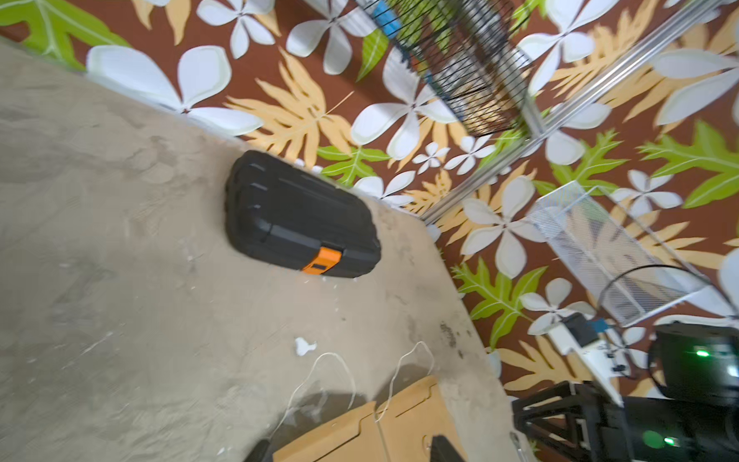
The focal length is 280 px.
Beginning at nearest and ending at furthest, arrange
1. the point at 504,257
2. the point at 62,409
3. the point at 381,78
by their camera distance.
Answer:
the point at 62,409, the point at 381,78, the point at 504,257

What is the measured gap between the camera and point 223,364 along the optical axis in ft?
0.877

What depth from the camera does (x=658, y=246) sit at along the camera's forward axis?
577mm

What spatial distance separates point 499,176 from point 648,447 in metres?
0.639

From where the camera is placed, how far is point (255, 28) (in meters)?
0.377

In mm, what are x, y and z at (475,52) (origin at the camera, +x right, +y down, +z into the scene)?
(184, -292, 499)

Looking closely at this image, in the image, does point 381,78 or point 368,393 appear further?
point 381,78

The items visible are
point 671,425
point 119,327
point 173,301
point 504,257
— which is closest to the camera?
point 119,327

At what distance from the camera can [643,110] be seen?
63.6 cm

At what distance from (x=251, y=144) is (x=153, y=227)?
10.43 inches

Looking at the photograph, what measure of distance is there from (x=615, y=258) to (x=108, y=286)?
83.7cm

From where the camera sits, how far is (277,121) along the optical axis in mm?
494

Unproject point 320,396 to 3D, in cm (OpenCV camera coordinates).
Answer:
(-5.7, 17.9, 32.5)

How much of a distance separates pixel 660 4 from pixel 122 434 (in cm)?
100.7

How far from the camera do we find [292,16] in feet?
1.248

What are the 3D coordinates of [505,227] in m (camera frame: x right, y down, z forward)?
(0.370, -0.011, 0.783)

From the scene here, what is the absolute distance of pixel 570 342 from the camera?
0.339 meters

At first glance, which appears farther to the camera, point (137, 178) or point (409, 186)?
point (409, 186)

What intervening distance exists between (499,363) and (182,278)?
2.432ft

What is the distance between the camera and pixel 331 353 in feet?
1.205

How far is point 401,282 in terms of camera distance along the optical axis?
0.590 metres

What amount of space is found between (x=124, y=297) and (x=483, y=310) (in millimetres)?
770

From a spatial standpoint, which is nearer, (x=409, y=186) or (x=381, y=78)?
(x=381, y=78)
